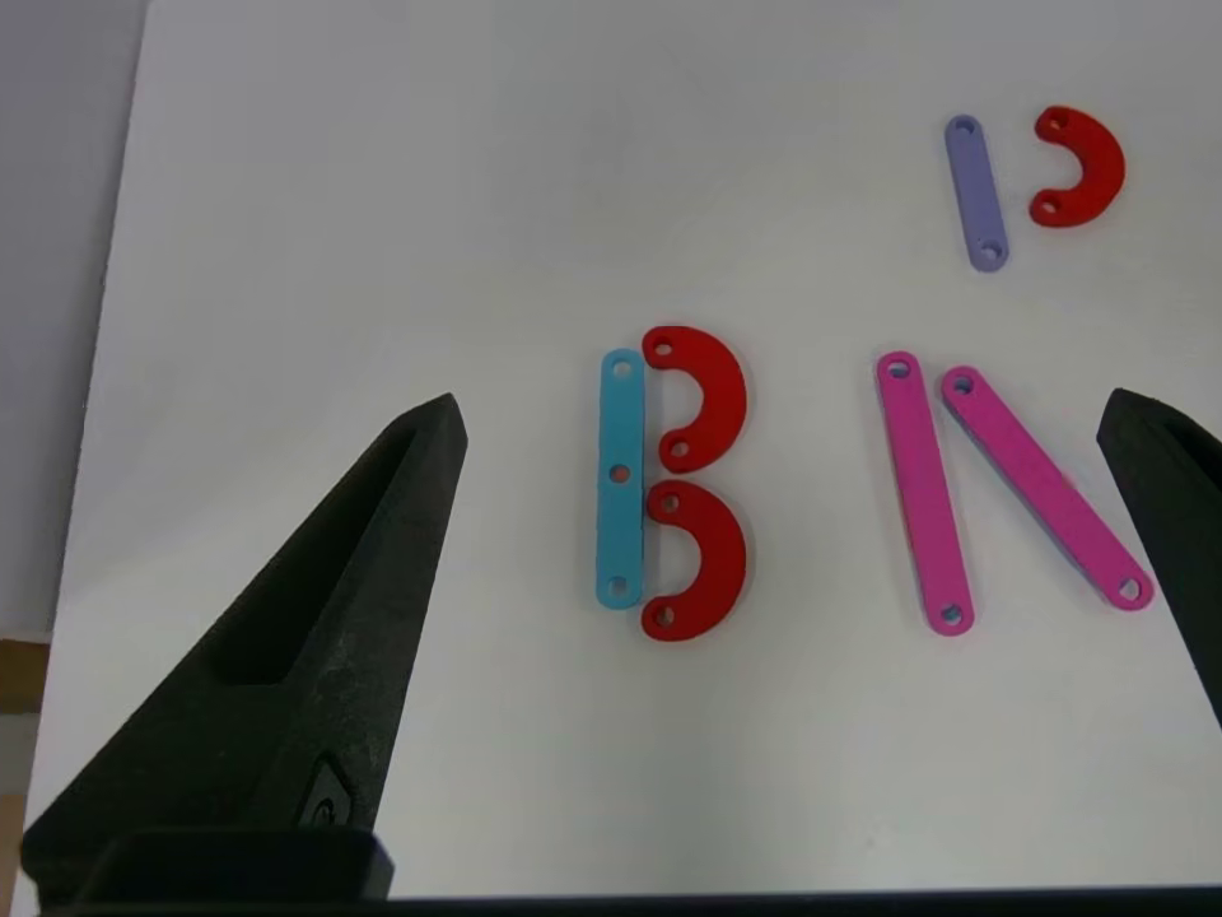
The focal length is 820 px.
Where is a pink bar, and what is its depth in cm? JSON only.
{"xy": [1095, 549], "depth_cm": 35.2}
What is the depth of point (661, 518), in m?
0.368
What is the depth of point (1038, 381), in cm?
38.8
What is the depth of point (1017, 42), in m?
0.452
